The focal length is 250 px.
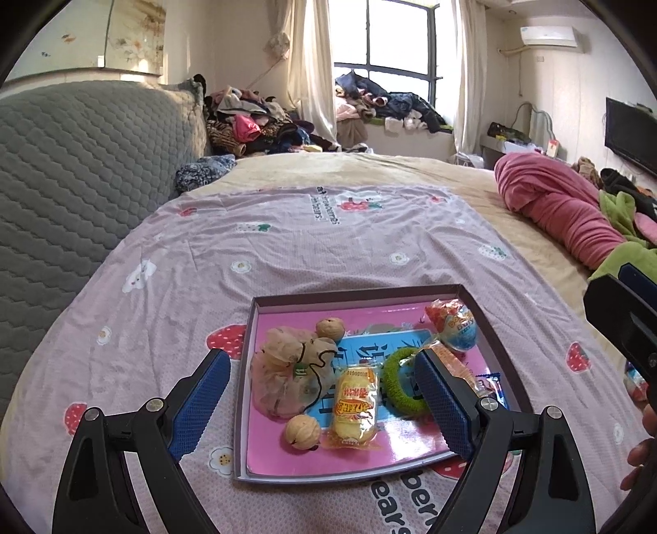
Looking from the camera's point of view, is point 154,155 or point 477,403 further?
point 154,155

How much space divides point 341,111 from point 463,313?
8.025 feet

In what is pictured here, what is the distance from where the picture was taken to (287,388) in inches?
8.95

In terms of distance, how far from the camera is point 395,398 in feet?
0.745

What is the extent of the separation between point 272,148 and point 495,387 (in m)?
1.707

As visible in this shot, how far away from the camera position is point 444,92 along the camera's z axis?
7.355 feet

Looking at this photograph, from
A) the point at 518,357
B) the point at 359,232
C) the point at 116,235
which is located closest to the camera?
the point at 518,357

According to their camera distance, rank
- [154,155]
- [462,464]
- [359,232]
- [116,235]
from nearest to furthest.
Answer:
[462,464], [359,232], [116,235], [154,155]

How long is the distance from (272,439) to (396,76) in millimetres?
3642

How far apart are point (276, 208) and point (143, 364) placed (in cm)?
47.1

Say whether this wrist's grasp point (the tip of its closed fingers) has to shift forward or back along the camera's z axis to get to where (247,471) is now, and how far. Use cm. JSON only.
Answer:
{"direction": "forward", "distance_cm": 3.7}

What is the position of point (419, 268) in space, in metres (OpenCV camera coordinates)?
(0.159, -0.022, 0.407)

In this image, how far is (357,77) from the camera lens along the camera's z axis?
220.1 centimetres

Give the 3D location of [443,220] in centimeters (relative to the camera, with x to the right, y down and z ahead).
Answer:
(29.5, -15.1, 57.0)

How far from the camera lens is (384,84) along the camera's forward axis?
2.428m

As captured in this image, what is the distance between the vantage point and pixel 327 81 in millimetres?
1798

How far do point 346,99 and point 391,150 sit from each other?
2.406 feet

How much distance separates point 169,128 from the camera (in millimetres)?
829

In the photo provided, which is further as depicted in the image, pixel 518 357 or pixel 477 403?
pixel 518 357

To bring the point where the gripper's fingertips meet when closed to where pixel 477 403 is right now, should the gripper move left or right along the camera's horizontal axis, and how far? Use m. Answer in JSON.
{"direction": "right", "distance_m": 0.052}

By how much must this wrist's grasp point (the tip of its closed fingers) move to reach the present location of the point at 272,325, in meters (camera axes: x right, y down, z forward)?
(-0.067, 0.023, 0.191)

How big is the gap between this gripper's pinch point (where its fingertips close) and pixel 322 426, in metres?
0.140

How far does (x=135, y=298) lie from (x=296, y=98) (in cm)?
228.8

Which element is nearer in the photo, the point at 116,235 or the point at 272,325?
the point at 272,325

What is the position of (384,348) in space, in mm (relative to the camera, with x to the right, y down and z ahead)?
(73, 82, 294)

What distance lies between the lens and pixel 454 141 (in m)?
2.220

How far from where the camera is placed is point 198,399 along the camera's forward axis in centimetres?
7.9
